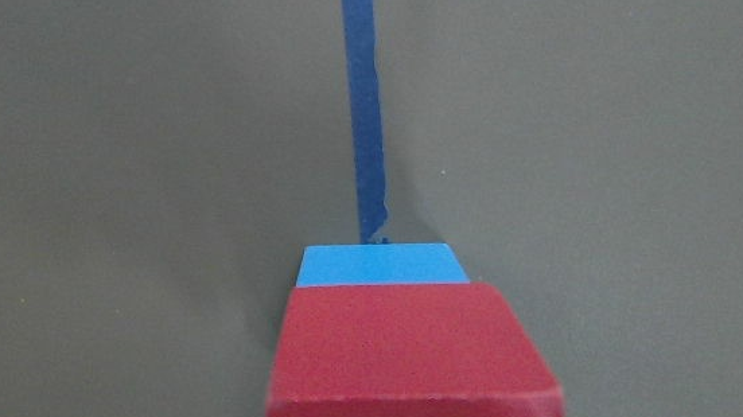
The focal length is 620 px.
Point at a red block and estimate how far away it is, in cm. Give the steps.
Location: (411, 373)
Opposite edges: (273, 371), (549, 371)
Size in the image = 549 - 273 = 276 px
Real size: about 5.1 cm
Depth = focal length * real size / size in the image = 620 * 5.1 / 276 = 11.5 cm
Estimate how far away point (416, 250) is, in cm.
20.2
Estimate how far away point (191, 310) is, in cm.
21.3
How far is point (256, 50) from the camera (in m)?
0.203
